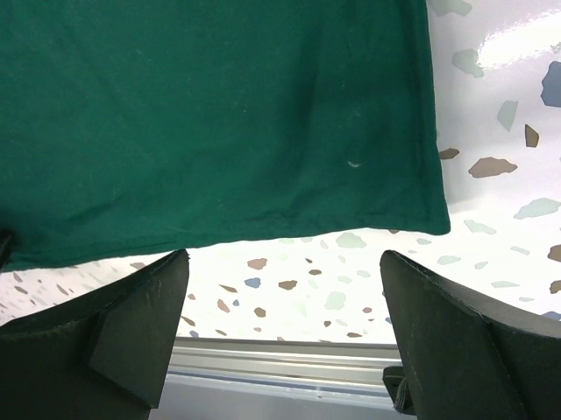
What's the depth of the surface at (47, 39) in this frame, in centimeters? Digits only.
20.0
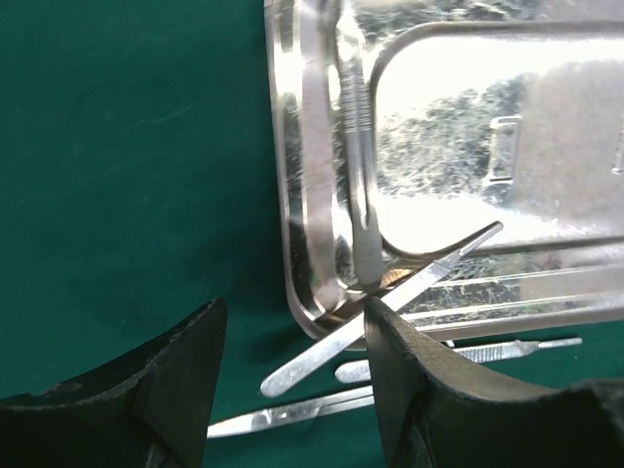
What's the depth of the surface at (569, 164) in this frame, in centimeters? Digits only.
16.5
